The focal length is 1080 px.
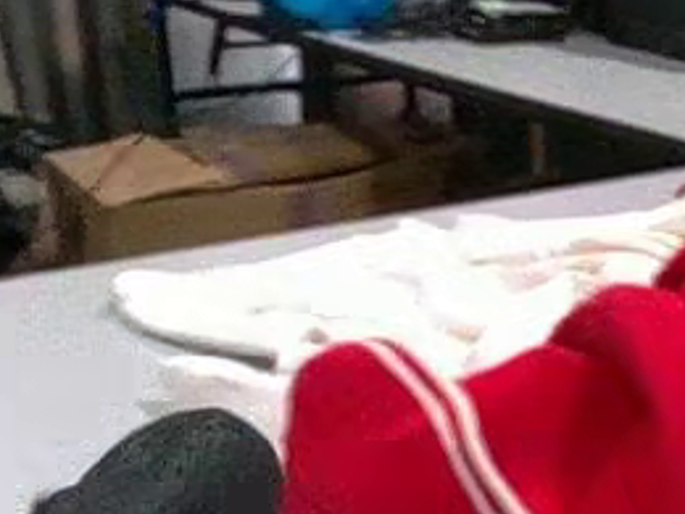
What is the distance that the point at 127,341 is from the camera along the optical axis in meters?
0.552

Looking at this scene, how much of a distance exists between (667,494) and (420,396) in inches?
2.37

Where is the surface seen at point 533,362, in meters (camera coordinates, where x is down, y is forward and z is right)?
(0.027, 0.272, 0.048)

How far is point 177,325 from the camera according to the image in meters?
0.547

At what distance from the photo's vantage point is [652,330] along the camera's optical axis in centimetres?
25.0

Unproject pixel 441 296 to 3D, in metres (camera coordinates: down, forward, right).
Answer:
(0.020, 0.535, 0.049)

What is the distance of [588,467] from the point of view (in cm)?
24.0

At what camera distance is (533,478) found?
0.810ft

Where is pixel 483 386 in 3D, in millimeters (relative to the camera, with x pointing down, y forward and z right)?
(33, 271, 35)

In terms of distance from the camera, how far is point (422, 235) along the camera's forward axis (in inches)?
25.21

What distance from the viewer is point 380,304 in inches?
21.07

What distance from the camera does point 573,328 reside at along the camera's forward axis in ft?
0.922

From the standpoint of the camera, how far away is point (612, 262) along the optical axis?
19.22 inches

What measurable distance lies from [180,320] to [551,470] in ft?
1.082

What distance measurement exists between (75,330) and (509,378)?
0.344 metres
